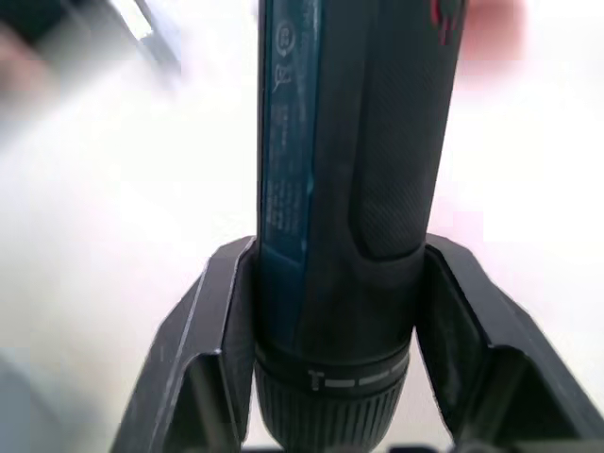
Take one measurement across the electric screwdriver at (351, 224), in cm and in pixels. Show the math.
Real span ≈ 3.3 cm
Endpoints: (259, 224), (426, 225)
Apparent span = √((426 − 259)² + (225 − 224)²) = 167 px
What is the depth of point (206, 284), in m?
0.072
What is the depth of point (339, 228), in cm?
6.5
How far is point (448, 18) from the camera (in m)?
0.060
